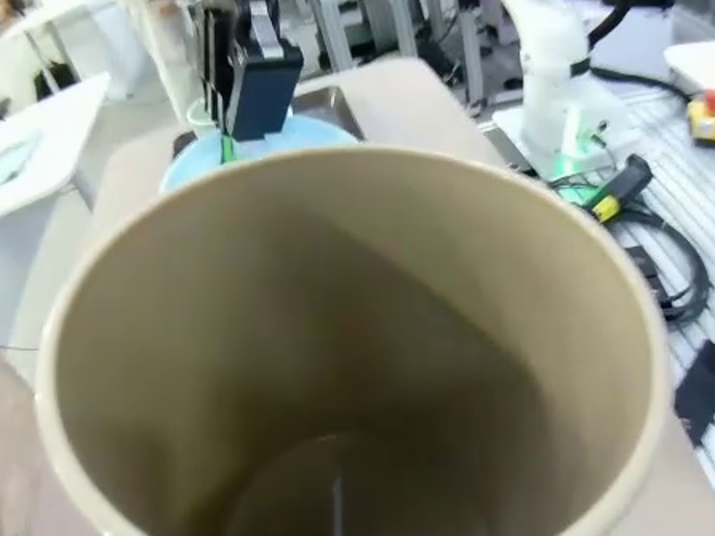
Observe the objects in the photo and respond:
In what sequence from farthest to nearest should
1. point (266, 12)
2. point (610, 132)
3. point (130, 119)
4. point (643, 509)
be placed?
point (130, 119) → point (610, 132) → point (643, 509) → point (266, 12)

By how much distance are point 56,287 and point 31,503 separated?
2.08 metres

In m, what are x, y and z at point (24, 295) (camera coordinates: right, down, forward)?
(-1.503, 0.098, 2.330)

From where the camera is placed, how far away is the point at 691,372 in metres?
0.60

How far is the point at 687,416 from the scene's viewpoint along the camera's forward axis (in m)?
0.56

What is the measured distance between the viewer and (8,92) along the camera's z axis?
143.71 inches

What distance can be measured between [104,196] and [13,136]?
2.212ft

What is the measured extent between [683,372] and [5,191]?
1.26 meters

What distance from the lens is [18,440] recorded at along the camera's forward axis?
515 millimetres

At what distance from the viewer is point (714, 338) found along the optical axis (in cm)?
62.8

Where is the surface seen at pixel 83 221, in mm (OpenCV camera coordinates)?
(-1345, -251, 2650)

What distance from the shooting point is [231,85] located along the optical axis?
273 millimetres

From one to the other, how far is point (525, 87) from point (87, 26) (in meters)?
3.45

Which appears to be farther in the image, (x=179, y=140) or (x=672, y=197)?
(x=179, y=140)

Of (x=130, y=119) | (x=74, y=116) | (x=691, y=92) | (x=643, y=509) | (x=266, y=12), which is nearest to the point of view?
(x=266, y=12)

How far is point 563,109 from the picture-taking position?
2.912 ft

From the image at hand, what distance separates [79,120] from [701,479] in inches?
53.83

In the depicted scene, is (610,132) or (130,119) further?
(130,119)

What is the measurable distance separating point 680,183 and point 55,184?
1.14m

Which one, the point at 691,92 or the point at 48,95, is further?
the point at 48,95

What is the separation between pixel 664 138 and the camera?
37.45 inches

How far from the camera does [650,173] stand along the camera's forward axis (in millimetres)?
822

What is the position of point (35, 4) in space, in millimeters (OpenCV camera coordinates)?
(-2228, -1935, 3387)
